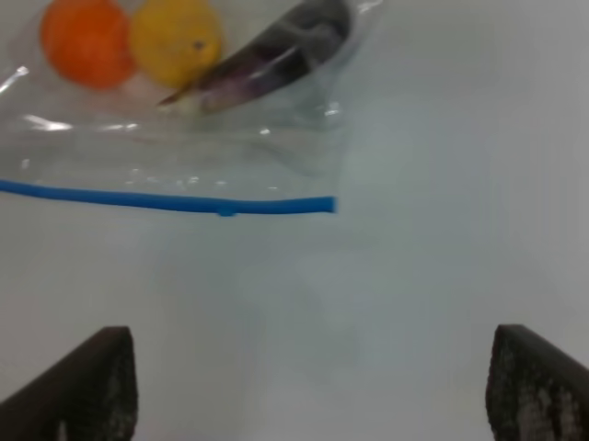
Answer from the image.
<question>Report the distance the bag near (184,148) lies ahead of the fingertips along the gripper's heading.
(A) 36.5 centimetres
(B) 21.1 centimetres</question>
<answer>A</answer>
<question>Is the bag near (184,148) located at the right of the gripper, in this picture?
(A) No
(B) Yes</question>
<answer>A</answer>
